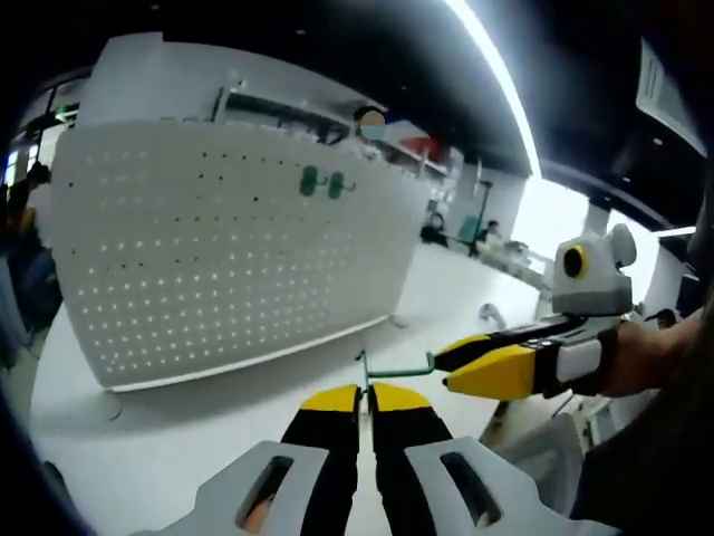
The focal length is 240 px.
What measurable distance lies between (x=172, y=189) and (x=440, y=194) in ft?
15.65

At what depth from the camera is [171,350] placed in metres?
0.25

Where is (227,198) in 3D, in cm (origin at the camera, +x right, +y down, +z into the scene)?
(-16.3, -9.1, 24.8)

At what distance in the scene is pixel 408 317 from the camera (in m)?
0.68

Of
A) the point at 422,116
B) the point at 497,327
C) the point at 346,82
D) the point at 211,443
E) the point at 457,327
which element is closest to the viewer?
the point at 211,443

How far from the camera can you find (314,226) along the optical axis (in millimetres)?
360

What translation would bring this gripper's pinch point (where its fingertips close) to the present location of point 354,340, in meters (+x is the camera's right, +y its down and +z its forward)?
(-0.010, 0.102, 0.401)

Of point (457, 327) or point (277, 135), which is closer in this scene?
point (277, 135)

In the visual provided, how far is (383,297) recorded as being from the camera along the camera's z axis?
58.8 cm

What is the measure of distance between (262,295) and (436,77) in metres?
3.40

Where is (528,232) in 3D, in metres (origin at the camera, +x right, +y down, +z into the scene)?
(3.575, -0.853, 4.068)

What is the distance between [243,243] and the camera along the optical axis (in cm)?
28.9

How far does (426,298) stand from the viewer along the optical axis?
839 millimetres

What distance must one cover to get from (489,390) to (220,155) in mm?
324

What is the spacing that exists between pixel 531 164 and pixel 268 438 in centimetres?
516.6

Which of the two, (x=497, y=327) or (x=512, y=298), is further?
(x=512, y=298)

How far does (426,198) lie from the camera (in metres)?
0.55

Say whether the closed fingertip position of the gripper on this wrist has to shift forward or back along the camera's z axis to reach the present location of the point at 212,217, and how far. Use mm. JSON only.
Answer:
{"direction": "forward", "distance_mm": 119}

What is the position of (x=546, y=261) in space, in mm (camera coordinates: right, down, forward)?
(3906, -234, 3851)

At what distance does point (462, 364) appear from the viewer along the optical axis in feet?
0.46

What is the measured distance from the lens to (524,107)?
6.805 ft

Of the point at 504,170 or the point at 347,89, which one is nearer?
the point at 347,89

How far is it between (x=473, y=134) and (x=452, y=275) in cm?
380.6

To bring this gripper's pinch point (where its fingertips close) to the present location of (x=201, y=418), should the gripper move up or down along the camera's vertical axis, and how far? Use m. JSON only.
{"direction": "down", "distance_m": 0.157}

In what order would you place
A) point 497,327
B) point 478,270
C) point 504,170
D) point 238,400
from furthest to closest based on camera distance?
point 504,170
point 478,270
point 497,327
point 238,400

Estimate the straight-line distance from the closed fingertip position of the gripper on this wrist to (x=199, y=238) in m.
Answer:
0.24

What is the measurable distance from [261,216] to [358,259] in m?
0.22
